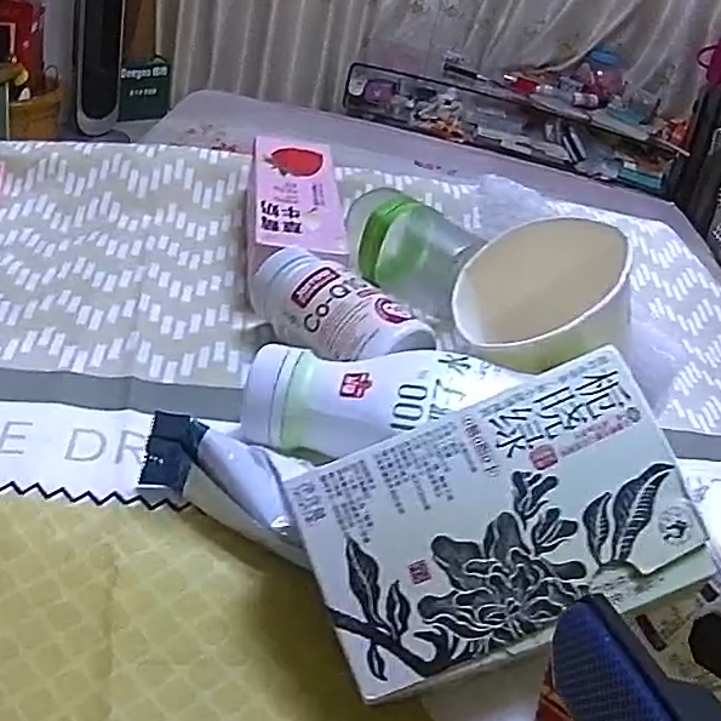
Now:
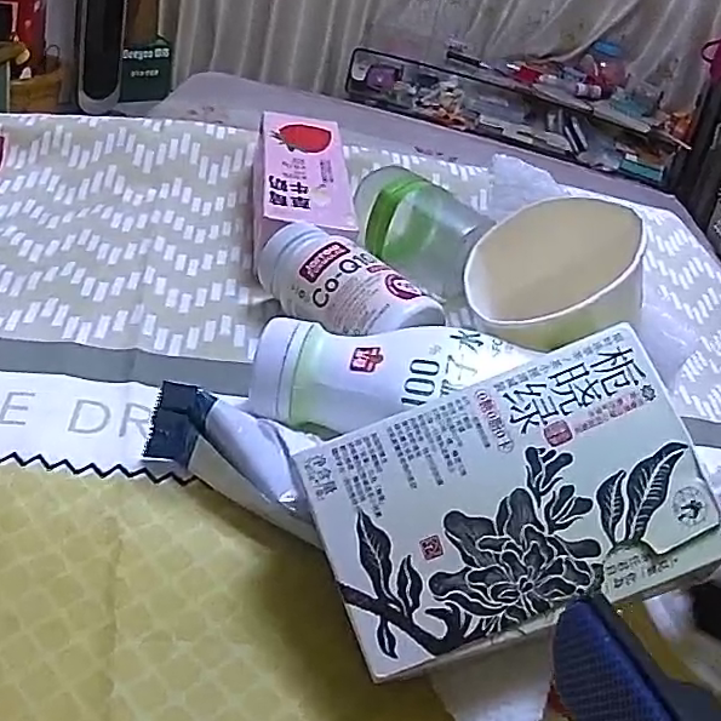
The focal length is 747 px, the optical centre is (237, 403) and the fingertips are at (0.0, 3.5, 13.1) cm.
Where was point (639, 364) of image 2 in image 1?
[624, 386]
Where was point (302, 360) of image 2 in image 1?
[292, 386]
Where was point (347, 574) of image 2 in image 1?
[336, 599]
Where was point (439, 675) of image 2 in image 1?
[429, 696]
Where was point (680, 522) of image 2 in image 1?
[665, 542]
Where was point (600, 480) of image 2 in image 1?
[585, 502]
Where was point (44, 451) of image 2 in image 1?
[41, 479]
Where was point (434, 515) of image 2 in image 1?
[422, 540]
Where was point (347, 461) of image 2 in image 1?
[335, 487]
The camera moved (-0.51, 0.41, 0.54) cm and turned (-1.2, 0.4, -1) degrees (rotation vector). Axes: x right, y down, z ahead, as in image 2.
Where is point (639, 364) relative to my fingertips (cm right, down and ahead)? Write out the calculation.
In image 1: (624, 386)
Lens distortion: too large to triangulate
Depth ≈ 21.0 cm
Right of the camera ≈ 12.6 cm
Down from the camera ≈ -1.2 cm
From the fingertips = (right, down, depth) − fingertips = (12.6, -1.2, 21.0) − (0.0, 3.5, 13.1) = (12.6, -4.7, 7.9) cm
Between the fingers? no
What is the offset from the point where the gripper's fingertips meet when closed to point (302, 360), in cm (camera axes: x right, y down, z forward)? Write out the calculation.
In image 1: (292, 386)
Lens distortion: small
With the camera's turn undone = (292, 386) rotated by (1.2, -0.4, 1) degrees = (287, 371)
Parallax in x = 287 − 302 = -15 px
Pixels from centre = 287 − 237 = 50 px
Depth = (focal length × move right − pixels from centre × move ahead) ÷ parallax = (747 × (-0.51) − 50 × 0.54) ÷ (-15) = (-380.97 − 27) ÷ (-15) = -407.97 ÷ (-15) = 27.2 cm
Right of the camera = (x − centre x) × depth ÷ focal length = (302 − 237) × 27.2 ÷ 747 = 2.4 cm
Down from the camera = (y − centre y) × depth ÷ focal length = (360 − 403) × 27.2 ÷ 747 = -1.6 cm
From the fingertips = (right, down, depth) − fingertips = (2.4, -1.6, 27.2) − (0.0, 3.5, 13.1) = (2.4, -5.1, 14.1) cm
Between the fingers? no
